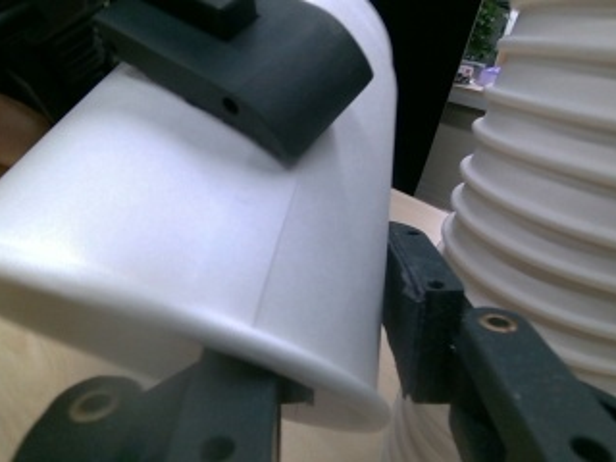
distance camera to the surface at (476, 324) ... 7.1 cm
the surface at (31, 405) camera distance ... 23.8 cm
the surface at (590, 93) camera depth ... 10.5 cm
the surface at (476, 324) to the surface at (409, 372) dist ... 1.9 cm
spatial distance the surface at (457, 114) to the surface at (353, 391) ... 140.0 cm
